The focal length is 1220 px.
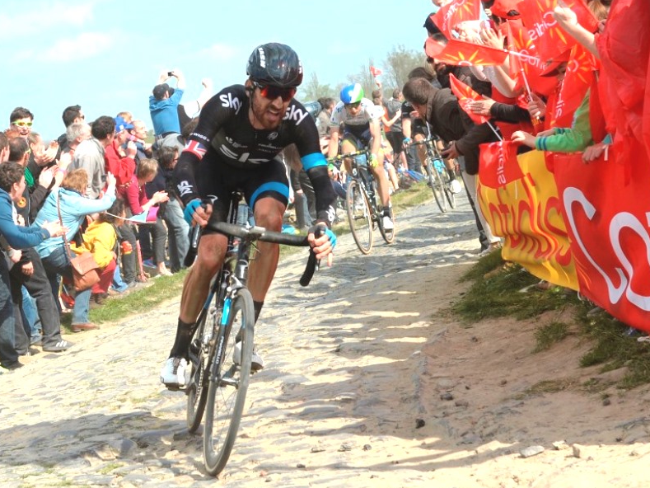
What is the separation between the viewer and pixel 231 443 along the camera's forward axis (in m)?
6.55

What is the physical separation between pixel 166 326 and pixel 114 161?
15.6ft

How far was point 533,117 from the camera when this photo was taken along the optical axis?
937 cm

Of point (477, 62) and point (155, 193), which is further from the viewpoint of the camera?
point (155, 193)

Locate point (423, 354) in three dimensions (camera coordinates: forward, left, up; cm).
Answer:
(894, -71, -80)

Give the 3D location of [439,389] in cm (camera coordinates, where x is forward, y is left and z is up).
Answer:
(788, -73, -93)

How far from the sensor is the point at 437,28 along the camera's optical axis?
460 inches

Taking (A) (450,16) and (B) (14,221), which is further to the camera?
(B) (14,221)

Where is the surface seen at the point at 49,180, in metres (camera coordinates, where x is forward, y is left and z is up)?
(14.65, 3.35, 0.76)

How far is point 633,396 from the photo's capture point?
259 inches

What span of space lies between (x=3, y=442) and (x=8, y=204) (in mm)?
4091

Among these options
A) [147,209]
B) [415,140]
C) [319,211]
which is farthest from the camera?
[415,140]

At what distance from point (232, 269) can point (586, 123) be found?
7.67 feet

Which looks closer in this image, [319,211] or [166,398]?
[319,211]

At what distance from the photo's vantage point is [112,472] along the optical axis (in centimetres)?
720

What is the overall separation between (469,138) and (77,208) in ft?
16.5

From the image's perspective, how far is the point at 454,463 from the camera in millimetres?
6290

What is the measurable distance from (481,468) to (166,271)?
13.7 metres

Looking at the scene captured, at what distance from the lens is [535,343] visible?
332 inches

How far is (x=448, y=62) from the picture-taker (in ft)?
29.9

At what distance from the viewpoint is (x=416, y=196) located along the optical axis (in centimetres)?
2707

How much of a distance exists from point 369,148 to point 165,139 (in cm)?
327

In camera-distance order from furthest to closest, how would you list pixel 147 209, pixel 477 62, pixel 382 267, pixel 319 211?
pixel 147 209 > pixel 382 267 > pixel 477 62 > pixel 319 211
